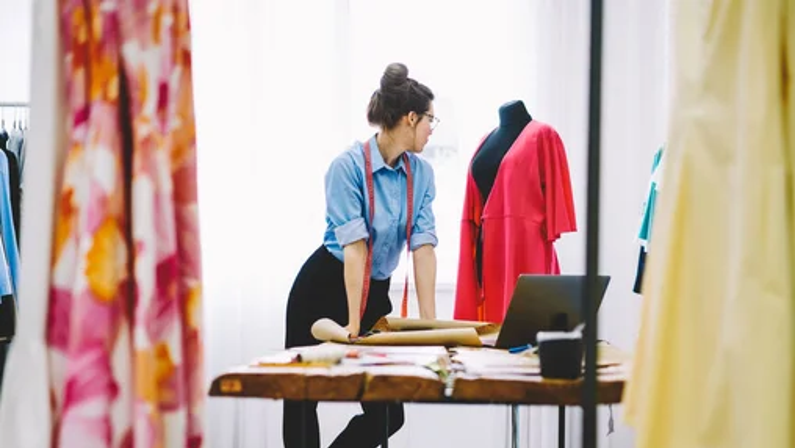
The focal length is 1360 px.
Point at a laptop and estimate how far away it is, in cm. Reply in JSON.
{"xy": [545, 306], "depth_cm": 375.8}
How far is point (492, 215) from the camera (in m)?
4.999
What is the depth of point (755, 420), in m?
2.805
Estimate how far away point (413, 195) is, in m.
4.500
